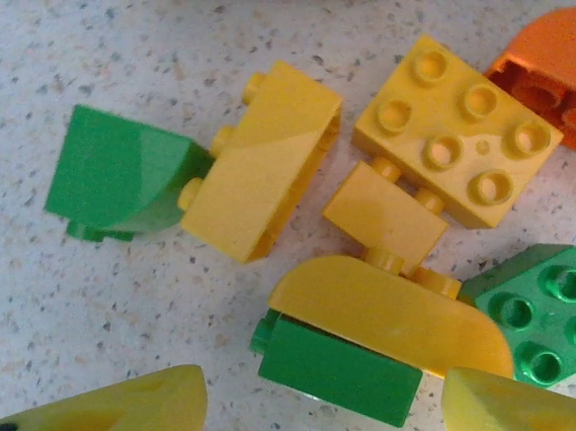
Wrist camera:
Prompt: If the green block seen at 338,373 and the green four-stud square swapped places, on which side of the green block seen at 338,373 would the green four-stud square then be in the image, left or right?
Response: left

Prompt: Which direction should a lid resting on the yellow six-stud brick seen at 455,125 be shifted in the image to cover the green block seen at 338,373 instead, right or left?
Response: left

Prompt: If something struck the yellow six-stud brick seen at 455,125 on its left as seen in the photo, would the yellow six-stud brick seen at 455,125 move toward the middle or the edge of the frame?
Response: the edge

Prompt: If a robot used the green four-stud square's position as its estimate of where the small yellow brick seen at 384,212 is, which way would that estimate be off in the image, left or right?
Response: right

Prompt: Once the picture is rotated 180 degrees, which would have the larger top-origin y pixel value, the small yellow brick seen at 384,212 or the green four-stud square?
Response: the small yellow brick

Prompt: Which of the yellow six-stud brick seen at 455,125 or the small yellow brick seen at 384,212 would a wiper moving downward from the image's top border reach sooner?
Response: the yellow six-stud brick

